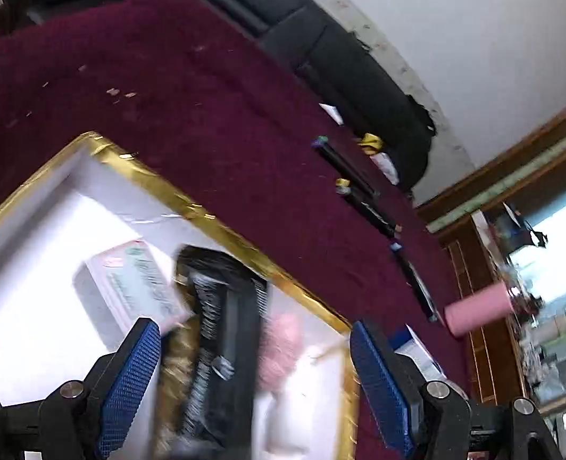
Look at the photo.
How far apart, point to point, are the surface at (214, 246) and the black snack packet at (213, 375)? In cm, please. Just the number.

7.2

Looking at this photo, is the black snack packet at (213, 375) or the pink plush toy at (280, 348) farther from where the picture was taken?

pink plush toy

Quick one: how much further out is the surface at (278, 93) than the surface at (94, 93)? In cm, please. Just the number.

26.0

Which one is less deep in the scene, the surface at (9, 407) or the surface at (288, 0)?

surface at (9, 407)

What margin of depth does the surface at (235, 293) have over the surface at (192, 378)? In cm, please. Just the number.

2.5

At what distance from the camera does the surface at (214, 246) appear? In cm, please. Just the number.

18.1

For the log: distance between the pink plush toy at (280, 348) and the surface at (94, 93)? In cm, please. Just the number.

22.7

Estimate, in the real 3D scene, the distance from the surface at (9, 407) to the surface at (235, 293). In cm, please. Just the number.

12.2

